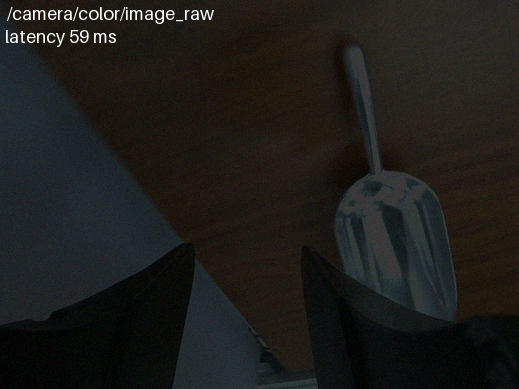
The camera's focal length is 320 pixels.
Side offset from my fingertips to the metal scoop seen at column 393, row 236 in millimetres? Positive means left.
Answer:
-90
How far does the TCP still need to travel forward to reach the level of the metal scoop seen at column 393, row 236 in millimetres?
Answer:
34
